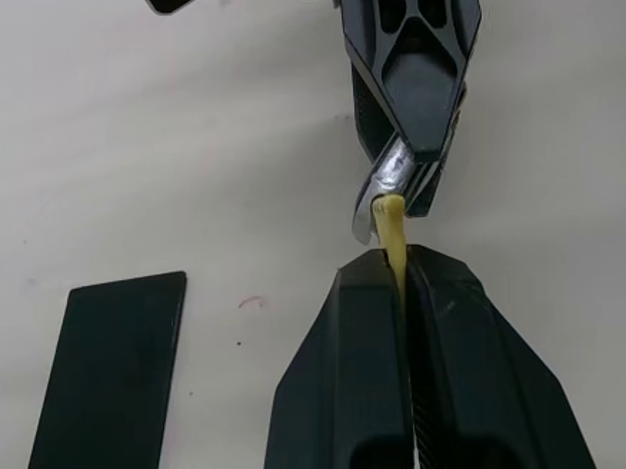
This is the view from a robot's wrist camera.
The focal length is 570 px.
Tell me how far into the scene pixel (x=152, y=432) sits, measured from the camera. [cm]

Around 21.1 centimeters

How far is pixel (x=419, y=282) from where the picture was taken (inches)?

Around 3.1 inches

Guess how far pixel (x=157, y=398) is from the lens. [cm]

Around 21.7 centimeters

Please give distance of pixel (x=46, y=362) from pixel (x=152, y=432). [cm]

Around 7.1 centimeters

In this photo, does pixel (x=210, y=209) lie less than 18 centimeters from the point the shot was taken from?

No

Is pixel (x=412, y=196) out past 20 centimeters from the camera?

No

